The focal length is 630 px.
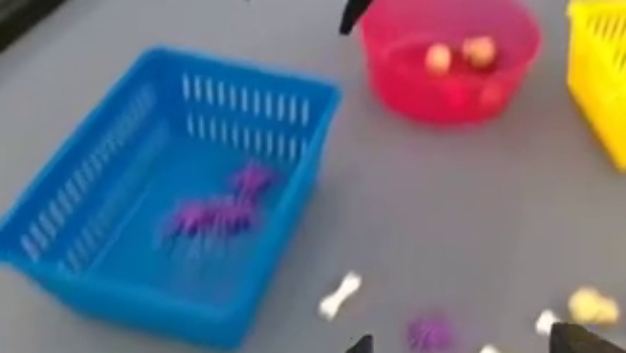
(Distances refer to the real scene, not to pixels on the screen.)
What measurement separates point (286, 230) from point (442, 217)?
0.10 metres

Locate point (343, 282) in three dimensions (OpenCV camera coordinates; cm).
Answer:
(1.6, 5.4, 31.3)

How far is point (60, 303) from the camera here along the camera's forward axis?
0.31m

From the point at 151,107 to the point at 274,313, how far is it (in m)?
0.14

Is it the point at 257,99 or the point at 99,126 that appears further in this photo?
the point at 257,99

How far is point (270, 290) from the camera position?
315 millimetres

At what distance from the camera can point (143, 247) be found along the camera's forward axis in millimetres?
333

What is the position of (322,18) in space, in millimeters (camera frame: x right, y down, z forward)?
(9, -116, 483)

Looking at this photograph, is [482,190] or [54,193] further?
[482,190]

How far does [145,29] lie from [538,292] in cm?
32.8

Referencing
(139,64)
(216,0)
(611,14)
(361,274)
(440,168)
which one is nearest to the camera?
(361,274)

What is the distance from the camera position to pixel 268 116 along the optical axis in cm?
36.1

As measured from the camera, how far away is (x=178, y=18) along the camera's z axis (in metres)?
0.48

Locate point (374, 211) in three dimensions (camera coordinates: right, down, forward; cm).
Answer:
(3.5, 2.0, 35.1)

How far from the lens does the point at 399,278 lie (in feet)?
1.04

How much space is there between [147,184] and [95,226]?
1.78 inches

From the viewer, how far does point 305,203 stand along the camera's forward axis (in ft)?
1.12

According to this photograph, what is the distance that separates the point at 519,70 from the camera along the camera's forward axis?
0.38 metres

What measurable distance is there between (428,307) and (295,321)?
0.07m

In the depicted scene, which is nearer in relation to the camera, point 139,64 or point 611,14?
point 139,64

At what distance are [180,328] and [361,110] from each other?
0.635ft

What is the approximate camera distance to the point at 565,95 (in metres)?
0.42

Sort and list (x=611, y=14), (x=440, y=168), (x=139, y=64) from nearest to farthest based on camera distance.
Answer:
(x=139, y=64)
(x=440, y=168)
(x=611, y=14)
